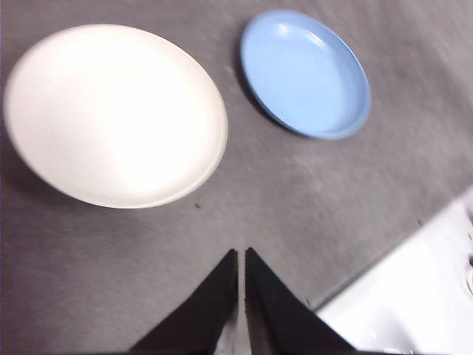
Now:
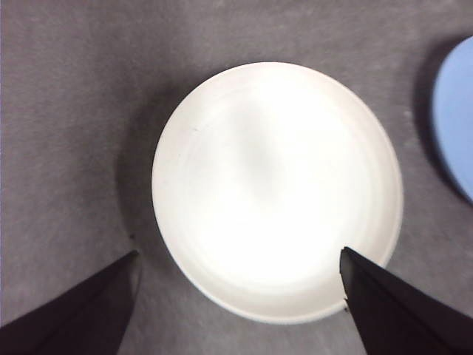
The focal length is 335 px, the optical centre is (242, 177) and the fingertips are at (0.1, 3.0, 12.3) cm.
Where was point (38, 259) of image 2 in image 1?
out of view
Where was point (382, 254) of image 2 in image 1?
[211, 161]
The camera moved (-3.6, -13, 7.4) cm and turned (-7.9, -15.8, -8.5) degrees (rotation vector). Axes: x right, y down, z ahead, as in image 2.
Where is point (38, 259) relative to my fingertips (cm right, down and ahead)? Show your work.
In image 1: out of view, so can't triangulate
Depth ≈ 24.8 cm
Right of the camera ≈ -14.9 cm
Down from the camera ≈ 6.0 cm
Offset = (right, down, depth) − fingertips = (-14.9, 6.0, 24.8) − (0.1, 3.0, 12.3) = (-15.0, 3.0, 12.5) cm
If I closed now, would that point be between the fingertips? no
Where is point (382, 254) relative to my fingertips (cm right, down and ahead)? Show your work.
In image 1: (211, 161)
Lens distortion: small
Corrected for the turn = (211, 161) rotated by (7.9, 15.8, 8.5) degrees = (311, 116)
Parallax in y = 116 − 254 = -138 px
Pixels from centre = 116 − 177 = -61 px
Depth = (focal length × move down − pixels from centre × move ahead) ÷ parallax = (335 × (-13) − (-61) × 7.4) ÷ (-138) = (-4355 − (-451.4)) ÷ (-138) = -3903.6 ÷ (-138) = 28.3 cm
Right of the camera = (x − centre x) × depth ÷ focal length = (382 − 242) × 28.3 ÷ 335 = 11.8 cm
Down from the camera = (y − centre y) × depth ÷ focal length = (254 − 177) × 28.3 ÷ 335 = 6.5 cm
Offset = (right, down, depth) − fingertips = (11.8, 6.5, 28.3) − (0.1, 3.0, 12.3) = (11.7, 3.5, 16.0) cm
If I closed now, would that point be between the fingertips? no
